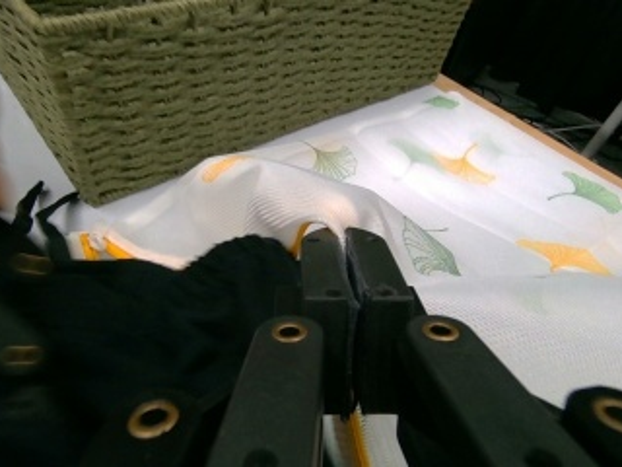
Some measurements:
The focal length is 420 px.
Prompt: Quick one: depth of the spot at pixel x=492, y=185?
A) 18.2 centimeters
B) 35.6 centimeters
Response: B)

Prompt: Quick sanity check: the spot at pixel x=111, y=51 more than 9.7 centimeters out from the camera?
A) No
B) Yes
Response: B)

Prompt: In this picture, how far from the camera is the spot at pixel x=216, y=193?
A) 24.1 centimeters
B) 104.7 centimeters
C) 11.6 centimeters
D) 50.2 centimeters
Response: A)

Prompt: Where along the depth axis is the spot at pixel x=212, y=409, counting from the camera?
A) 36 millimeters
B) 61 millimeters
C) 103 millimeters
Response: B)

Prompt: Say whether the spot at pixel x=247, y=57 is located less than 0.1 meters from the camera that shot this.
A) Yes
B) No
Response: B)

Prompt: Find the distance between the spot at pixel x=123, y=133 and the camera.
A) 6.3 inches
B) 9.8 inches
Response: B)

